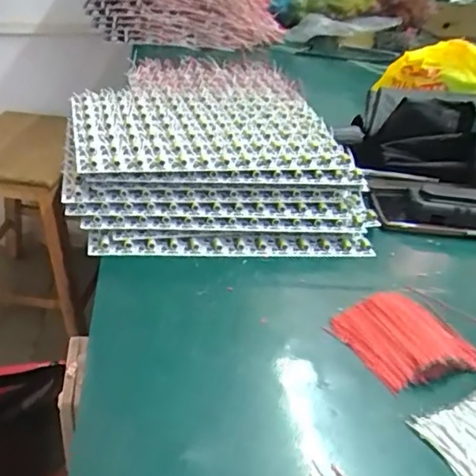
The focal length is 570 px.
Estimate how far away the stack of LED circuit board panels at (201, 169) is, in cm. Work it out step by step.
Edge pixels: (61, 183), (367, 183)
True size ≈ 36.3 cm
Size in pixels = 367 - 61 = 306 px
Distance from the camera = focal length × true size / size in pixels = 570 × 36.3 / 306 = 67.6 cm
